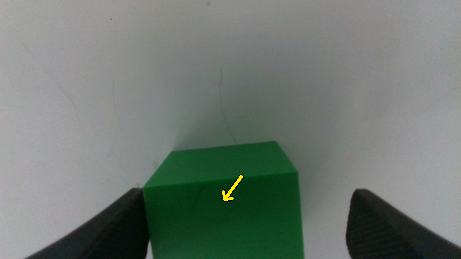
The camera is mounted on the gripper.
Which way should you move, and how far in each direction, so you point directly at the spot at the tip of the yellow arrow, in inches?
left 0.3 in; up 0.6 in
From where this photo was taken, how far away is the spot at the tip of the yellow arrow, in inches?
4.0 in
